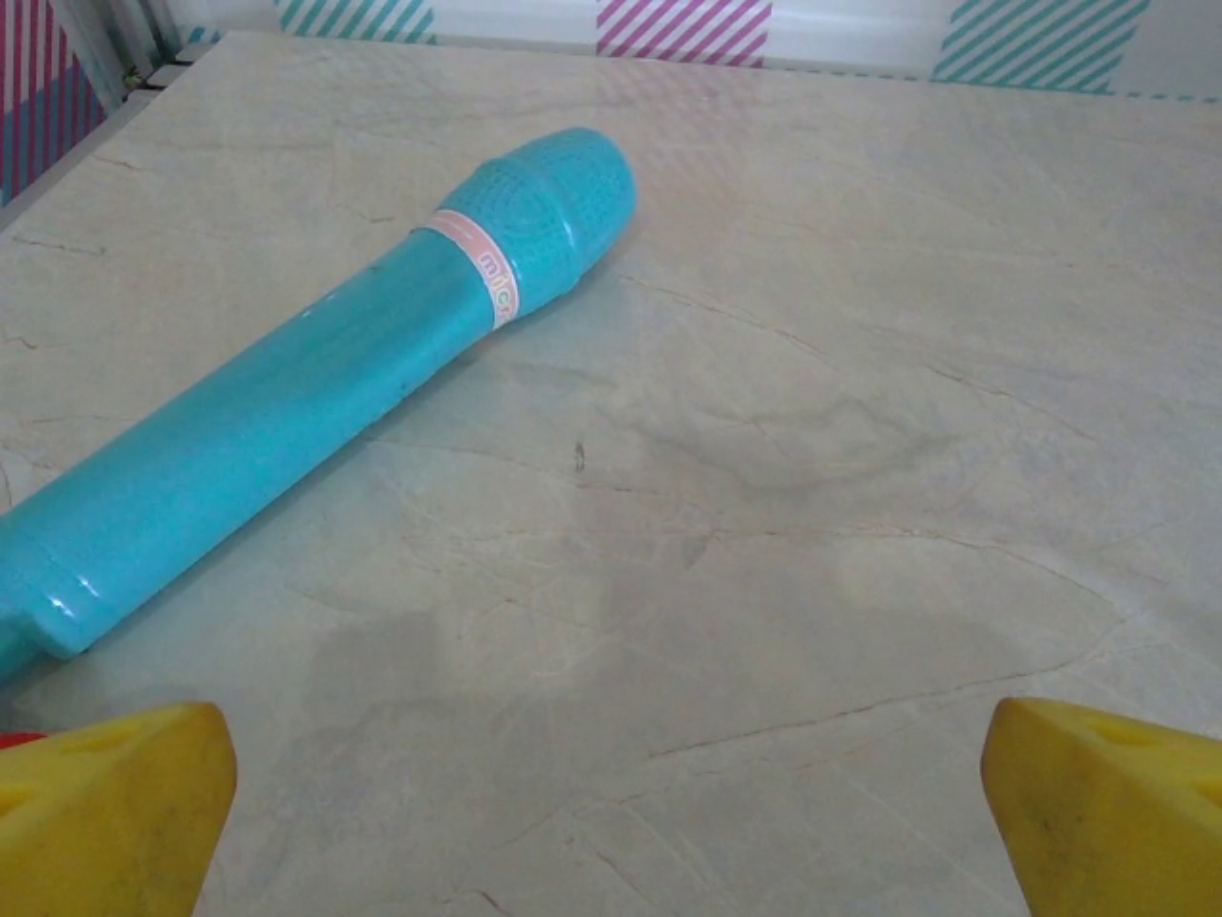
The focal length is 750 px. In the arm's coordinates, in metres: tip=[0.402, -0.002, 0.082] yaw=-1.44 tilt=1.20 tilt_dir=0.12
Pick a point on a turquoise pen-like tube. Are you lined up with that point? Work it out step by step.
Turquoise pen-like tube: pixel (128, 516)
Going straight down, the gripper lands at: (591, 878)
Offset right in the image ≈ -0.099 m
Offset up in the image ≈ 0.061 m
Image right, in the arm's axes = (cos(yaw), sin(yaw)) = (cos(-1.44), sin(-1.44)) = (0.130, -0.991)
Image up, in the arm's axes = (-sin(yaw), cos(yaw)) = (0.991, 0.130)
Move = offset right × image right + offset up × image up = -0.099 × (0.130, -0.991) + 0.061 × (0.991, 0.130) = (0.048, 0.106) m
Target = tip + move = (0.402, -0.002) + (0.048, 0.106) = (0.450, 0.104) m
Length of the move = √(0.048² + 0.106²) = 0.116 m
Lined up (within 0.02 m)? 0.116 ≥ 0.02, so no
